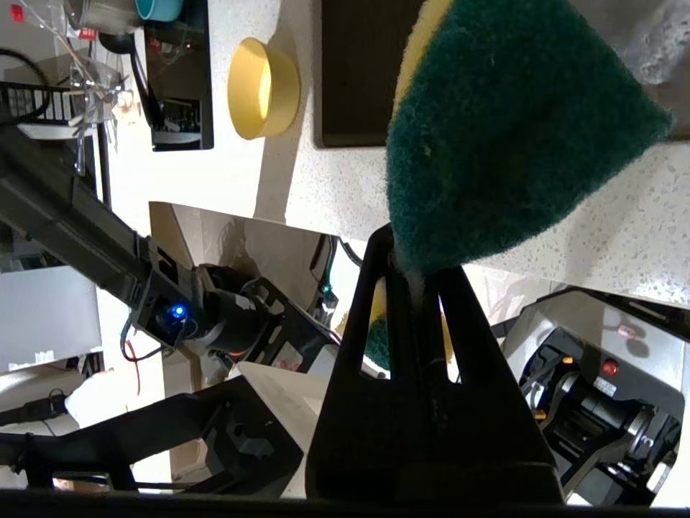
Question: Given 1800mm, is the point at (128, 102) nearer the camera than that? True or false?
Answer: True.

Question: More than 700mm between the camera and the point at (61, 341)? True or false?
Answer: True.

Question: Which is more close to camera, the point at (157, 280) or the point at (249, 239)?
Answer: The point at (157, 280) is closer.

